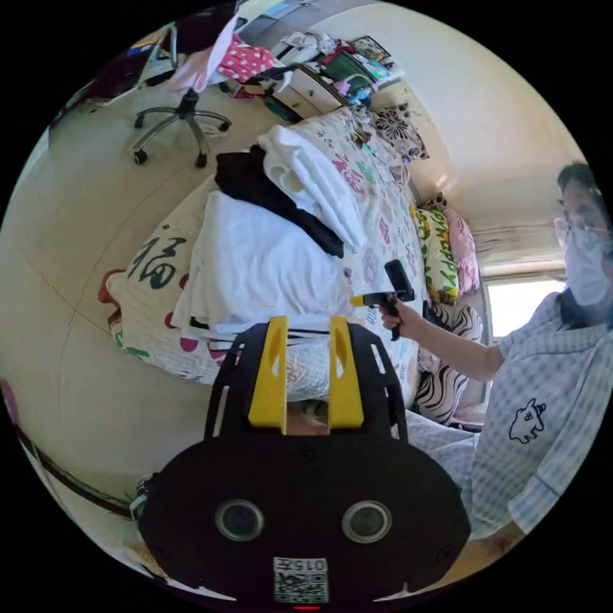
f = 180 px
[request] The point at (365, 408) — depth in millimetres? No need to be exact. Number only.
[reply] 64
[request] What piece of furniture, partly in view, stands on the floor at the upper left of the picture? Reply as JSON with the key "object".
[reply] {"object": "swivel chair"}
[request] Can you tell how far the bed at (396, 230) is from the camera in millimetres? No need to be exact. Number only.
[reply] 790
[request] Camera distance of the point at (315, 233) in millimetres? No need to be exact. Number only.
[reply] 313
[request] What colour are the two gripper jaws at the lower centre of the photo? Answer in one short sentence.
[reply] The gripper jaws are yellow.
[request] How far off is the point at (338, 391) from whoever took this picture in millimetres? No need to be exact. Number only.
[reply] 71
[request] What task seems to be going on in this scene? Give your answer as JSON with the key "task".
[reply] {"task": "handling or folding clothes on a bed with hand-held grippers"}
